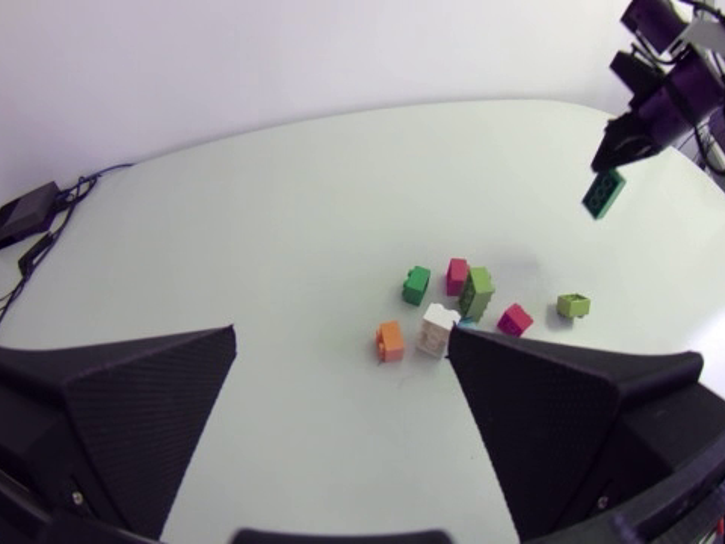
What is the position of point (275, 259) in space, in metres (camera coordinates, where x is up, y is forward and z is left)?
(0.016, 0.437, 0.113)

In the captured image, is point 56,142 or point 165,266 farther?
point 56,142

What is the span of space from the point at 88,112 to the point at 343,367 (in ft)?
2.309

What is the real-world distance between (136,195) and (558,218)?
29.22 inches

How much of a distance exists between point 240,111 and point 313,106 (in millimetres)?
152

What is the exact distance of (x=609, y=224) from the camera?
1.504ft

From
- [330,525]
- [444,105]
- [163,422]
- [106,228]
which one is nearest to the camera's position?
[163,422]

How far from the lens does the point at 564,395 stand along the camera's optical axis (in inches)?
2.37

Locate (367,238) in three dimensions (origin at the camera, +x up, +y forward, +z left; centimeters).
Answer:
(4.5, 45.5, -0.7)

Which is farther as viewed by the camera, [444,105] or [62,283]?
[444,105]

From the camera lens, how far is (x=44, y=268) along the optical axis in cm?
43.8

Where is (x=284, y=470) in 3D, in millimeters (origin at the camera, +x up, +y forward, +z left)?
(-190, 281, 70)

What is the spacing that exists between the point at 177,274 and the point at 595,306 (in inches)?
22.22

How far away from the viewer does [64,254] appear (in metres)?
0.456

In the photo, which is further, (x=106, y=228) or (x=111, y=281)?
(x=106, y=228)

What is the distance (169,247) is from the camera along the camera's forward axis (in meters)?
0.458

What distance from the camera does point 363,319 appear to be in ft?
1.251

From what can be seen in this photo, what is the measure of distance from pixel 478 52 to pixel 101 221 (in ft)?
2.821

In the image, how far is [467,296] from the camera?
0.356 metres

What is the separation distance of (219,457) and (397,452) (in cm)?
17.4

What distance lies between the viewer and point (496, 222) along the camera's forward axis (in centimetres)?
46.6

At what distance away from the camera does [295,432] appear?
0.305 meters

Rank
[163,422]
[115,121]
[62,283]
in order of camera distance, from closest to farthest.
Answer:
[163,422] < [62,283] < [115,121]
